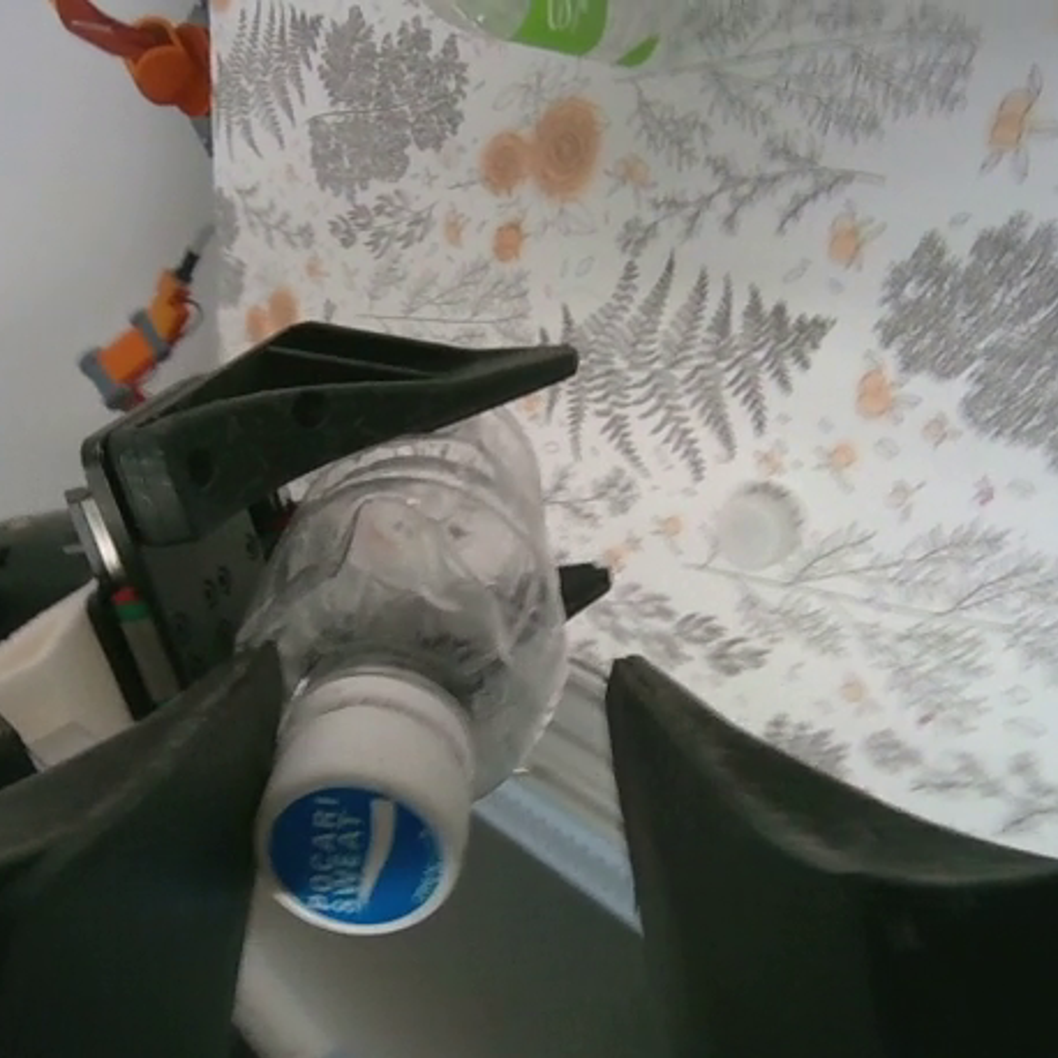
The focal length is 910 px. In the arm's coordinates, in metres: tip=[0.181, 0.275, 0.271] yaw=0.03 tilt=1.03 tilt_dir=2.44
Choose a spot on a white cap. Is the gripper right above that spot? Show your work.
White cap: at (368, 798)
Where the gripper would land: (442, 667)
Gap right in the picture ≈ 0.021 m (measured in the arm's xy plane; from this camera angle, the point appears left of the landing spot)
Gap up in the picture ≈ -0.004 m
Picture right, in the arm's axes = (cos(yaw), sin(yaw)) = (cos(0.03), sin(0.03)) = (1.000, 0.030)
Picture up, in the arm's axes = (-sin(yaw), cos(yaw)) = (-0.030, 1.000)
Move = gap right · picture right + gap up · picture up = 0.021 · (1.000, 0.030) + (-0.004) · (-0.030, 1.000) = (0.021, -0.003) m
Goal = tip + move = (0.181, 0.275) + (0.021, -0.003) = (0.202, 0.272) m
Distance to move = √(0.021² + (-0.003)²) = 0.021 m
Lined up (within 0.02 m)? 0.021 ≥ 0.02, so no
